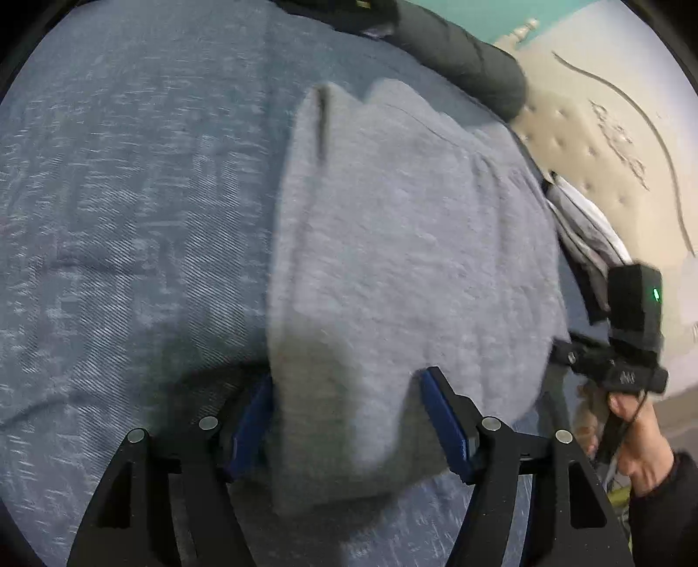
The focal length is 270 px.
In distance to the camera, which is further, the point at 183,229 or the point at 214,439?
the point at 183,229

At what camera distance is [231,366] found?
10.4 centimetres

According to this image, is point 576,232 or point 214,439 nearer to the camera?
point 214,439

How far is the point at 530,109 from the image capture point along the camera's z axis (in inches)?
27.25

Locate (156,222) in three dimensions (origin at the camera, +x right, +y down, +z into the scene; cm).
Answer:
(-9.4, -3.4, 9.9)

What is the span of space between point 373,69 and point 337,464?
1.643 feet

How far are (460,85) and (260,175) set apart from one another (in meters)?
0.92

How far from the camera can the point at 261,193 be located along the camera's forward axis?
13.6 cm

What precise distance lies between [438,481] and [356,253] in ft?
0.47

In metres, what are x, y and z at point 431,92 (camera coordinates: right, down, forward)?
(0.173, -0.442, 0.444)

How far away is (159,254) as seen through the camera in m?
0.10

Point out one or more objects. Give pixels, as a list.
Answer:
- dark puffer jacket (463, 52)

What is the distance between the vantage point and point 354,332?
10.7 centimetres

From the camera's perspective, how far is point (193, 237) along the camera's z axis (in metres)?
0.11

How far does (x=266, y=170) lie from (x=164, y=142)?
7.0 centimetres

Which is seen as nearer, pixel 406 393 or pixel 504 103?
pixel 406 393

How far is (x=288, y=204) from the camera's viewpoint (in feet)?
0.41

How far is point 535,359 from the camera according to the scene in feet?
0.49
